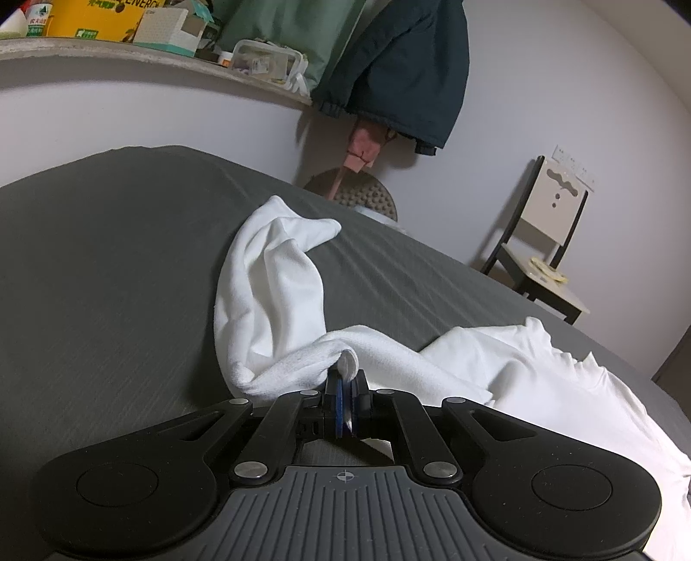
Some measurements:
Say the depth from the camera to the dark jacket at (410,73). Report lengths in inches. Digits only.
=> 39.1
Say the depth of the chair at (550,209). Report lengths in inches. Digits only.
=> 56.6
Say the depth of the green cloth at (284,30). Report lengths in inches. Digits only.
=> 34.1
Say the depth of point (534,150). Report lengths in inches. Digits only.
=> 54.4
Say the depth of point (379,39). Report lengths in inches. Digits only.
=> 35.5
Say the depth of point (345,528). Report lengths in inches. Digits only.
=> 1.9
